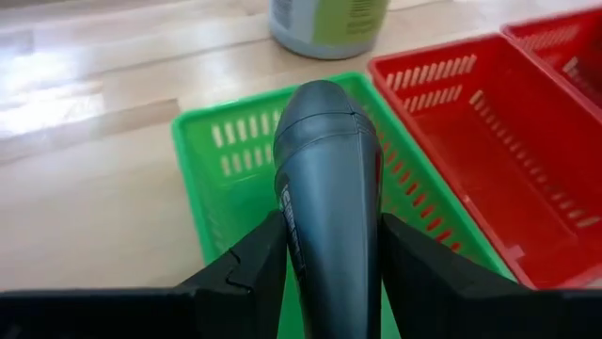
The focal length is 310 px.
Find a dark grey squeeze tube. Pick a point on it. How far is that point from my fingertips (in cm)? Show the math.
Where the fingertips would meet: pixel (331, 225), depth ~ 11.0 cm
Dark grey squeeze tube: pixel (324, 169), depth ~ 8.8 cm
Ahead = object depth - fingertip depth = 8.8 - 11.0 = -2.2 cm
Right of the fingertips ~ -0.4 cm
Down from the fingertips ~ -2.0 cm
Straight-line distance = sqrt(ahead**2 + right**2 + down**2) = sqrt((-2.2)**2 + (-0.4)**2 + (-2.0)**2) = 3.0 cm
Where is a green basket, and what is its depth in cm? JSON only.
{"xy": [227, 152], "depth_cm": 18.1}
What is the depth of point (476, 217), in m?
0.14
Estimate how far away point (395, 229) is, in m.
0.09
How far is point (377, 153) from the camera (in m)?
0.10
